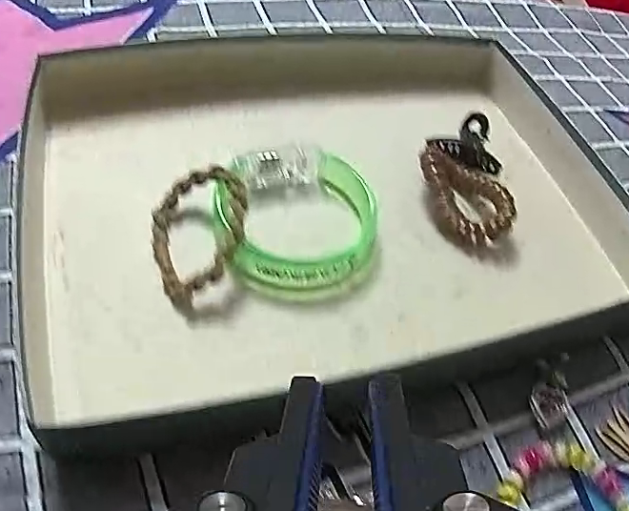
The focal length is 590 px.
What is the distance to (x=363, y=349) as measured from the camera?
23.9 cm

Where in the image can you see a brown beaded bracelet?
[470, 201]

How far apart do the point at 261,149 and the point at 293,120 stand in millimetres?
54

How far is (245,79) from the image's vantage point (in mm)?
329

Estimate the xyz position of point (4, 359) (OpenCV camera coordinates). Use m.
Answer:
(-0.124, 0.042, 0.210)

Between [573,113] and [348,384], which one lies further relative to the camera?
[573,113]

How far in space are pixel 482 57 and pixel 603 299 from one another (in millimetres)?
187

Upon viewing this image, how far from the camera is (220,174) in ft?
0.836

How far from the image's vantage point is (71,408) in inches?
7.96

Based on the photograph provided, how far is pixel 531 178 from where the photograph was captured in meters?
0.330

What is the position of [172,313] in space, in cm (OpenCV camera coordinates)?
(-5.8, 2.4, 23.6)

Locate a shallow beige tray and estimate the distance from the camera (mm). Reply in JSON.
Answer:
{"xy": [112, 354], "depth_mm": 220}

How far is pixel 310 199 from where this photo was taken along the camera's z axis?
28.6cm

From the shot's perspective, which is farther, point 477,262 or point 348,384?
point 477,262

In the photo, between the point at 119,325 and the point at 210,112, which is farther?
the point at 210,112

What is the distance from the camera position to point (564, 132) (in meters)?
0.322

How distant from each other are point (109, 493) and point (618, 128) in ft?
1.342

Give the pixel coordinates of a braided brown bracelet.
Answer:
(189,244)

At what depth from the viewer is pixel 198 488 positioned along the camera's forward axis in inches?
7.58

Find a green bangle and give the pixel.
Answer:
[308, 225]

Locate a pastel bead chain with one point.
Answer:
(570, 463)

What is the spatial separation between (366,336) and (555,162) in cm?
17.7
